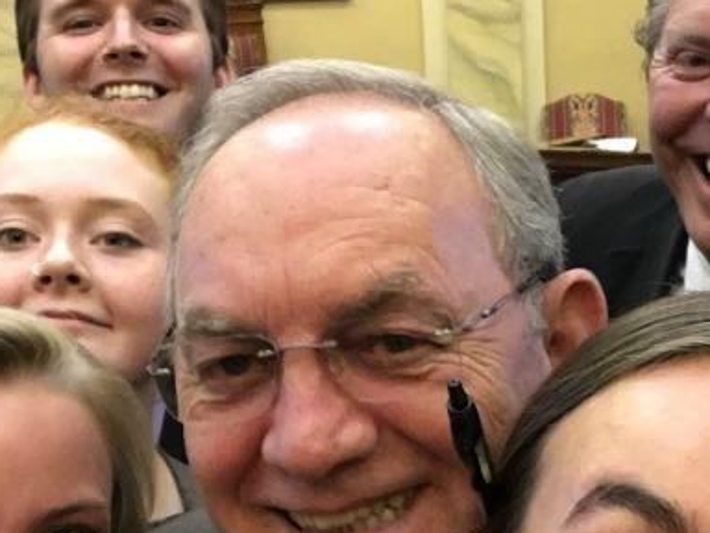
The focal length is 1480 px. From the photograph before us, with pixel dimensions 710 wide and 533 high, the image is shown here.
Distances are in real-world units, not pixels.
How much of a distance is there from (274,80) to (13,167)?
2.50 feet

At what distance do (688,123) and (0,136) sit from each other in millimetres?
1036

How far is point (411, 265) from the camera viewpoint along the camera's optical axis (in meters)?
1.34

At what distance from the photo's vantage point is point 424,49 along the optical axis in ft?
29.2

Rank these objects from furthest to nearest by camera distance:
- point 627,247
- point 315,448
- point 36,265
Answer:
point 627,247
point 36,265
point 315,448

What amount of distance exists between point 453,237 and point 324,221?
4.9 inches

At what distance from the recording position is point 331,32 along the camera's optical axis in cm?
893

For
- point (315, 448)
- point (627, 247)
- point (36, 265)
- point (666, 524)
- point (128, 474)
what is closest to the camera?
point (666, 524)

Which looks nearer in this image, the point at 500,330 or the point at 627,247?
the point at 500,330

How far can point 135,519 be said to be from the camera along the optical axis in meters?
1.55

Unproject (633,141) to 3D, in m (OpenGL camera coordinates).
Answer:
(1.57, 0.70, -8.30)

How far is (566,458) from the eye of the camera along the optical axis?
45.7 inches

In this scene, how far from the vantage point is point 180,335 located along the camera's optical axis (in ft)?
4.59

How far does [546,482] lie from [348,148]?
14.8 inches

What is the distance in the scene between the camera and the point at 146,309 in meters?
2.09

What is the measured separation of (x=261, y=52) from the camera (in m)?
8.51

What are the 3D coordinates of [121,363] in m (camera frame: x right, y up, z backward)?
(-0.32, -0.14, -2.09)

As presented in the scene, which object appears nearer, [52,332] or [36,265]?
[52,332]

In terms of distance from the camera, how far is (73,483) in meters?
1.45

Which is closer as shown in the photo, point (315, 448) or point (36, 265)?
point (315, 448)

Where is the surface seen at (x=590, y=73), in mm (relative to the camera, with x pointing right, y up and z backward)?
(1430, 1170, -8977)

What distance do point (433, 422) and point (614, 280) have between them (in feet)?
4.35

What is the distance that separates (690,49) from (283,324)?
3.82ft
